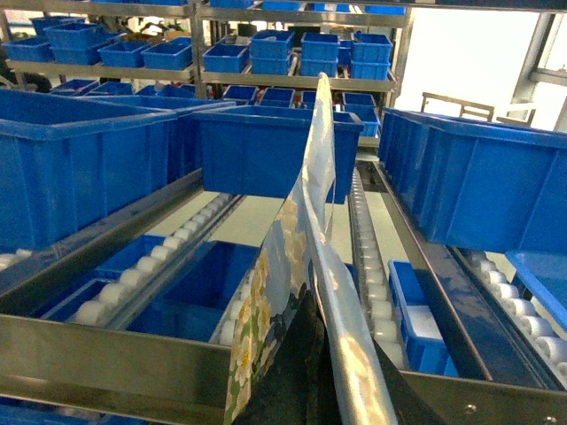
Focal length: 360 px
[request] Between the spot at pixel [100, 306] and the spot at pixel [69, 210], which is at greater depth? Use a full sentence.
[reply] Of the pair the spot at pixel [100, 306] and the spot at pixel [69, 210], the one farther out is the spot at pixel [69, 210].
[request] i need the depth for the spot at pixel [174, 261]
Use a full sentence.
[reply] From where the picture was taken, the spot at pixel [174, 261] is about 51.9 centimetres away.
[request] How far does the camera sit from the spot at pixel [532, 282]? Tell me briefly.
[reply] The spot at pixel [532, 282] sits 43.2 centimetres from the camera.
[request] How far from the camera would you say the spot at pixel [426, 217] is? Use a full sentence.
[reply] By my estimate, the spot at pixel [426, 217] is 53.1 centimetres from the camera.
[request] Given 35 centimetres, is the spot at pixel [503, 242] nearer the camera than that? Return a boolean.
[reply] false
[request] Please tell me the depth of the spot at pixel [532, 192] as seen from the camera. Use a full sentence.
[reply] The depth at the spot at pixel [532, 192] is 47.0 centimetres.
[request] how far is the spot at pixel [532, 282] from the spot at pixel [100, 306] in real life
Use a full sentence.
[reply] The Euclidean distance from the spot at pixel [100, 306] to the spot at pixel [532, 282] measures 49.8 centimetres.
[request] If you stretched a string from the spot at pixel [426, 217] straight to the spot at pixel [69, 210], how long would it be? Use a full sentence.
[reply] The spot at pixel [426, 217] and the spot at pixel [69, 210] are 49.4 centimetres apart.
